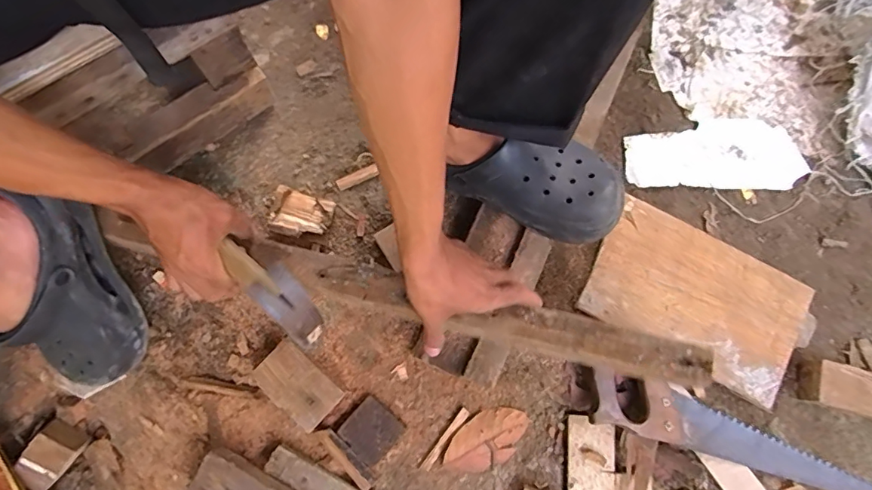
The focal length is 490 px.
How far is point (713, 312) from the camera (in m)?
0.62
